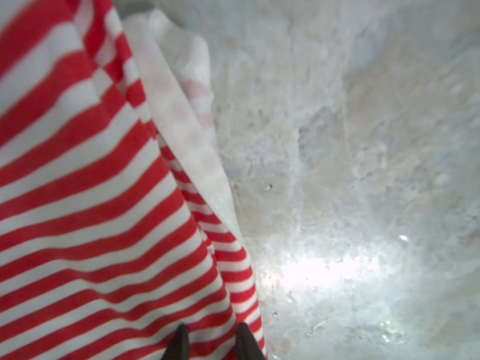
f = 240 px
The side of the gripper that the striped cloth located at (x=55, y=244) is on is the left.
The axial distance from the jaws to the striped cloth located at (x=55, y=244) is 13 millimetres.
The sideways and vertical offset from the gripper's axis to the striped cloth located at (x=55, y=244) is 59 millimetres left and 32 millimetres up.
